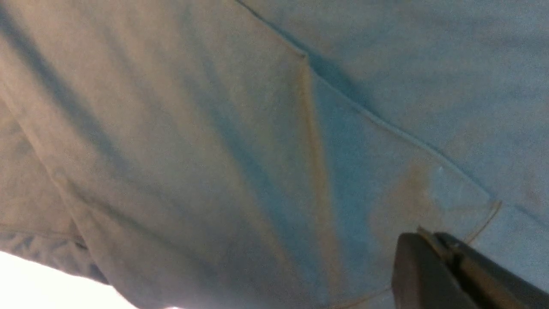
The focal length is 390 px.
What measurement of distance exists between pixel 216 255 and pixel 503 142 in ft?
0.604

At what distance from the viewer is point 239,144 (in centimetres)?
24.8

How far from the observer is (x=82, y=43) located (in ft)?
0.873

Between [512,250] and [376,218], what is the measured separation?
7.6cm

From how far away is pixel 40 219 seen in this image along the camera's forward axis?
26.6 cm

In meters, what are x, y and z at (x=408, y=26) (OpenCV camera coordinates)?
(0.076, -0.082, 0.236)

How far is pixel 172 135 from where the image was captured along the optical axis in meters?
0.255

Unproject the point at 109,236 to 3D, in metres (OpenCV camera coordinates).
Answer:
(-0.114, 0.049, 0.258)

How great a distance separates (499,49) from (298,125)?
124mm

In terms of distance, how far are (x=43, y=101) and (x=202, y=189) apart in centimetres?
12.8

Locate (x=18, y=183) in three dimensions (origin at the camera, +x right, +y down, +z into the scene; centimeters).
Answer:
(-18.2, 1.5, 26.9)

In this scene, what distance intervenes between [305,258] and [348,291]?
0.032 meters

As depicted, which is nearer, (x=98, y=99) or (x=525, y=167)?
(x=525, y=167)

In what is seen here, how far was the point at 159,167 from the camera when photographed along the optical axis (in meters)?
0.255

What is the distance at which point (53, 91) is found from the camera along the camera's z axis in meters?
0.268

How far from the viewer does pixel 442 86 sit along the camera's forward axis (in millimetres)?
231

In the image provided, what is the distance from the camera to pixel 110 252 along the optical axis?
257 millimetres

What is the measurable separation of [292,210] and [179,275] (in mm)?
84

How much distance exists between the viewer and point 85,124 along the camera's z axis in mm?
263
